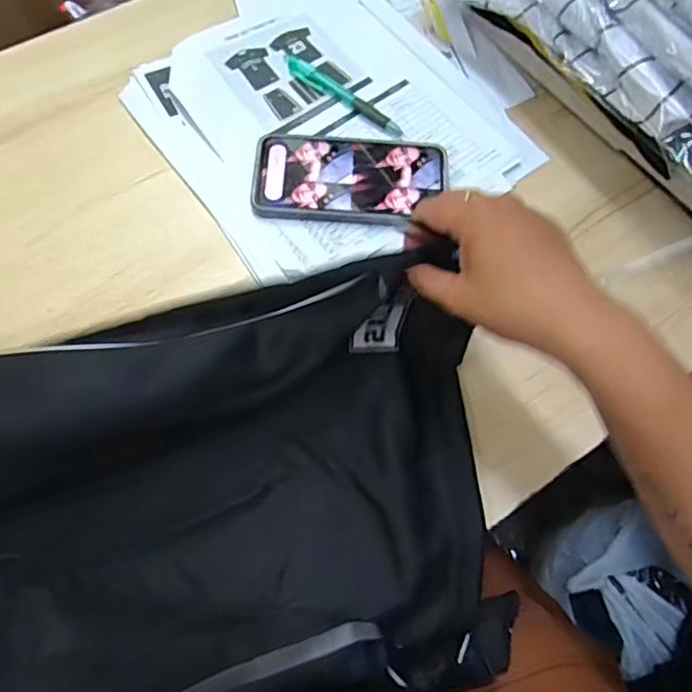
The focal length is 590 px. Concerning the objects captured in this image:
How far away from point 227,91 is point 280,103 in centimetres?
4.9

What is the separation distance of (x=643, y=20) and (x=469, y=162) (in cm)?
16.2

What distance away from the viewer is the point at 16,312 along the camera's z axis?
44.6 cm

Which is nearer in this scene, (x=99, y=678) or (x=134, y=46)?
(x=99, y=678)

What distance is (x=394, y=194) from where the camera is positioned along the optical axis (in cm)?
50.4

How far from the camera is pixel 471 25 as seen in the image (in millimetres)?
602

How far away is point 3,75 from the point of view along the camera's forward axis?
0.555 meters

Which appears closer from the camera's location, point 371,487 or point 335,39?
point 371,487

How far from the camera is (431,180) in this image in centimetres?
51.0

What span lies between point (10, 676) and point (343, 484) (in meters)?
0.234

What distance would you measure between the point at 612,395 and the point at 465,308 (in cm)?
8.9

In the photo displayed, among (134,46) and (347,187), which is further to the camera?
(134,46)

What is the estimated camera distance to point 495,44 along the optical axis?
0.594 meters

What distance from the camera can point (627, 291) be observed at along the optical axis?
0.495 m

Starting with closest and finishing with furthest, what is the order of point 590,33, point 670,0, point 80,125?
point 670,0
point 590,33
point 80,125

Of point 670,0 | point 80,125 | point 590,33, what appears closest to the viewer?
point 670,0

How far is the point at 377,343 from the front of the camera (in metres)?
0.443

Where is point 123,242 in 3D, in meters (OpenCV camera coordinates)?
(-0.185, -0.087, 0.493)

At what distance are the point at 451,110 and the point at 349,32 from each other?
135mm

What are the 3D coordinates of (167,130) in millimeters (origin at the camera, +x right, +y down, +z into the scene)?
(-159, -192, 528)

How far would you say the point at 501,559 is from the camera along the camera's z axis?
494 mm

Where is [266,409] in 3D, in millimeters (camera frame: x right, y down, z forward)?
(-59, 47, 435)

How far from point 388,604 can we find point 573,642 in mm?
174
